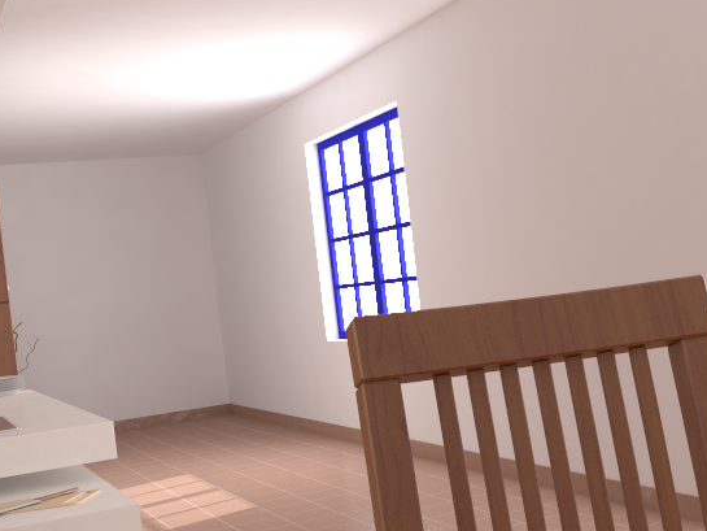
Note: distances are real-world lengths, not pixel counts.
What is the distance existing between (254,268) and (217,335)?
1483 millimetres

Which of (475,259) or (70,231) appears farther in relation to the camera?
(70,231)

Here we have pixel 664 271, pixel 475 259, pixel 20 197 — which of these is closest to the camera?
pixel 664 271

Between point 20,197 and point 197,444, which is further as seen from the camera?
point 20,197

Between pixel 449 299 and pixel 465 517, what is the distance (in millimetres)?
5470

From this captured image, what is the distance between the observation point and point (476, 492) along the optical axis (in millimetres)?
5642

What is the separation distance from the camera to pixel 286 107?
28.6 ft

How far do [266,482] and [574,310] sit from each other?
5963 millimetres

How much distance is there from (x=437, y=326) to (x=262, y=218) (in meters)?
8.64

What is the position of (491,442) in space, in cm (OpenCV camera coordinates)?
(12, 15, 98)

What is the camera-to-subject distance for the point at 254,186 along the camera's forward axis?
9.68 metres

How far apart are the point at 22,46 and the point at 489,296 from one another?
2722 millimetres

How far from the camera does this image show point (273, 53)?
689 centimetres

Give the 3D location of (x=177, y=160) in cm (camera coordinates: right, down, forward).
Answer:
(-166, -99, 1115)

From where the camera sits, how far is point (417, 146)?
6.61 meters

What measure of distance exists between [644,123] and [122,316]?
7202mm

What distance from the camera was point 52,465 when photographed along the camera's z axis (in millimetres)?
3098

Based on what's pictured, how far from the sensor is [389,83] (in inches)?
271

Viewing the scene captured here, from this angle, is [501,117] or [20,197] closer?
[501,117]

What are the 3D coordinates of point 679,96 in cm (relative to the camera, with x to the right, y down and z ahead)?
(125, -65, 433)

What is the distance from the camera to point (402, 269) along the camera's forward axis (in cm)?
724

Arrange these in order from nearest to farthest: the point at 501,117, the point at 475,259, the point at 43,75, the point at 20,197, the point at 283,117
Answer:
the point at 501,117
the point at 475,259
the point at 43,75
the point at 283,117
the point at 20,197

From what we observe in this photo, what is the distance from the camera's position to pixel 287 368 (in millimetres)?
9355
